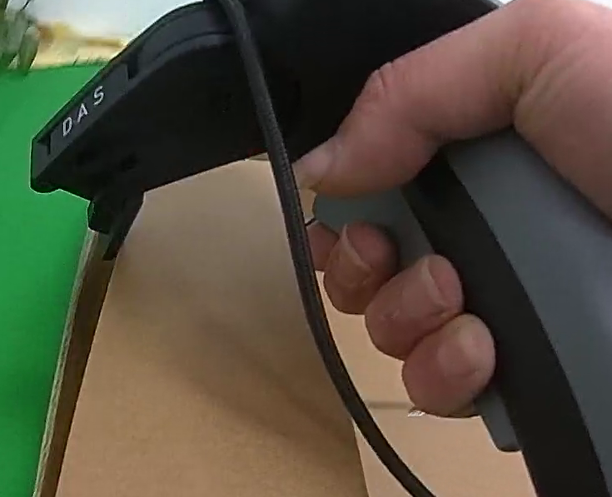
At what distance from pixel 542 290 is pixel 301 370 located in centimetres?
7.8

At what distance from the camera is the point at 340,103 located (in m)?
0.11

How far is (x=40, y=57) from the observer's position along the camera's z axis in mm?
648

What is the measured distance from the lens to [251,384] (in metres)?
0.13

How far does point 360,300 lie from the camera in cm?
11.7

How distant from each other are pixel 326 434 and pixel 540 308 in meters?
0.07

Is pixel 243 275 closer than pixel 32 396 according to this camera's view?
Yes

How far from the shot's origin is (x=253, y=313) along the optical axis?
0.16 metres

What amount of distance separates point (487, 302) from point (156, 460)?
0.265 feet

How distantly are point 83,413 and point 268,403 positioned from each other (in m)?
0.05

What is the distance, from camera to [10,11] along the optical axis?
618 millimetres

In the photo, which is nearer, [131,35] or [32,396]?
[32,396]

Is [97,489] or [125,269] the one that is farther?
[125,269]

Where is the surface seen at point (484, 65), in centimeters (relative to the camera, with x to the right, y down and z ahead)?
(3.1, -3.3, 8.2)

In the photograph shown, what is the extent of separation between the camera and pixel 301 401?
0.13 metres

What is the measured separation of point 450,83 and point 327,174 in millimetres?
33

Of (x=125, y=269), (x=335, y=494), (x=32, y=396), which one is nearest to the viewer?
(x=335, y=494)

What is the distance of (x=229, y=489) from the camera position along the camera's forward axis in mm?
106

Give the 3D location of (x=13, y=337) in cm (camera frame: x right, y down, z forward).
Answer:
(-16.5, 4.5, 25.5)

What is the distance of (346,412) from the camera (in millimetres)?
132

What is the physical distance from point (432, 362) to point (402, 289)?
0.051 ft

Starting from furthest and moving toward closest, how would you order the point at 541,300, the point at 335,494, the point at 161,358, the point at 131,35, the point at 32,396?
the point at 131,35, the point at 32,396, the point at 161,358, the point at 335,494, the point at 541,300

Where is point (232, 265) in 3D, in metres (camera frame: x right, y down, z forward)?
(-0.025, 0.006, 0.178)
